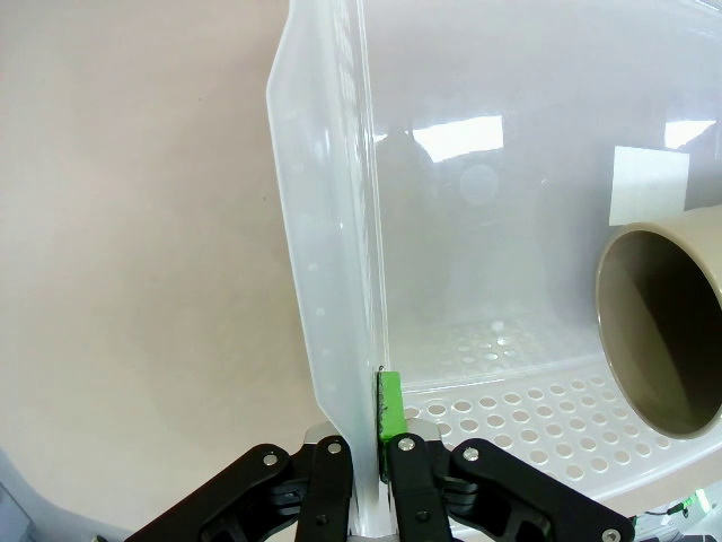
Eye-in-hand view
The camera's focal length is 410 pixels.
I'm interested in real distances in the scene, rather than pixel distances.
Q1. Between the point at (509, 347) and the point at (232, 172), how far is it?
A1. 18.3 cm

Q2. Camera-to-point at (509, 347) range?
A2. 22.7 cm

Q3. how far apart the point at (28, 171) and the point at (272, 350)
A3. 19.6 cm

Q4. In this photo, does the point at (28, 171) lie less than 40 cm from the point the shot was taken from? (yes/no)
A4. yes

